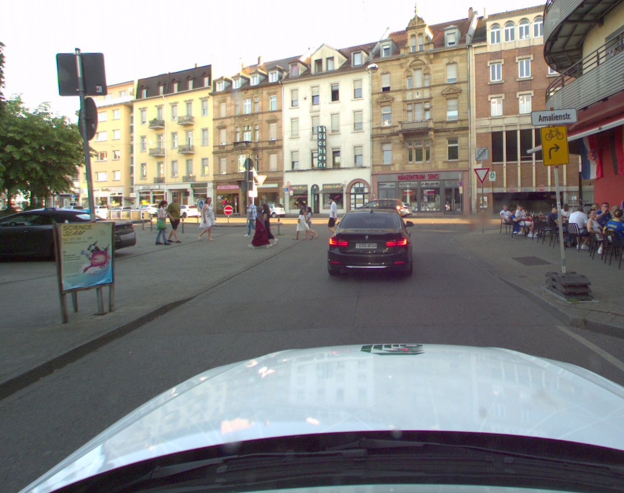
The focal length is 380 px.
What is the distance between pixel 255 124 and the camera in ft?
159

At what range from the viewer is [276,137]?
47151 mm

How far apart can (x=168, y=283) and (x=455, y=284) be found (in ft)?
18.4

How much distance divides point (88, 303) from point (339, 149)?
125ft

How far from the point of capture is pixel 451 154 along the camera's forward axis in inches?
1594

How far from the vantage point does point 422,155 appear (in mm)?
42492

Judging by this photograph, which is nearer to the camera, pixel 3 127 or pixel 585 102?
pixel 585 102

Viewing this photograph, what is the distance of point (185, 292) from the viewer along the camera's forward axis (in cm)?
755

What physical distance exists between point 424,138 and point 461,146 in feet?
12.9

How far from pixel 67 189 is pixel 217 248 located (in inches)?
610

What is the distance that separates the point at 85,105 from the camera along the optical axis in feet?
19.2

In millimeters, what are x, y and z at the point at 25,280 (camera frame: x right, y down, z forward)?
(-5637, 584, 9156)

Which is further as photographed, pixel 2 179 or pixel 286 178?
pixel 286 178

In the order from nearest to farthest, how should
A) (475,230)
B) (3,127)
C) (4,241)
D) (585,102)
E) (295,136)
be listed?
1. (585,102)
2. (3,127)
3. (4,241)
4. (475,230)
5. (295,136)

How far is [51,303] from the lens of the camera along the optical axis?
22.2 ft

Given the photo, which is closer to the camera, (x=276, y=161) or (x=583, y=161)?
(x=583, y=161)

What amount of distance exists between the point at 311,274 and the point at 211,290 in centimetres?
195

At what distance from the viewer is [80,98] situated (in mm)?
5793

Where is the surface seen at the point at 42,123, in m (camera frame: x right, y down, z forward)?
(-14.56, -6.91, 23.81)

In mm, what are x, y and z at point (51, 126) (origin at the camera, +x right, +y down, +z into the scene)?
(-14249, -6855, 24008)

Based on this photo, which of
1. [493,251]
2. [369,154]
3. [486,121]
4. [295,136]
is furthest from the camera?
[295,136]

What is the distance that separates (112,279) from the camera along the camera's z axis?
6.14m

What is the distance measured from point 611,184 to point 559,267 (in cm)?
484
